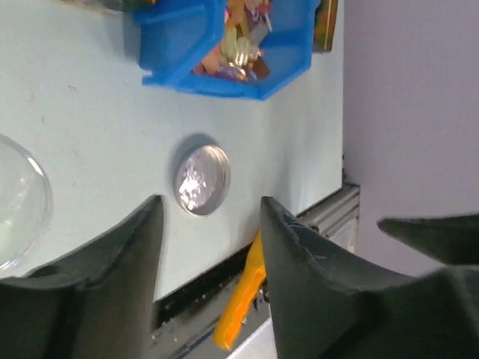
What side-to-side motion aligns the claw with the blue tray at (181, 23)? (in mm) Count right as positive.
-26
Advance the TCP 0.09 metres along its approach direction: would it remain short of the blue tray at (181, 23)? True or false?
true
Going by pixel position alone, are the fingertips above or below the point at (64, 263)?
above
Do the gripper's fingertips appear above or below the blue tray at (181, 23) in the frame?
below
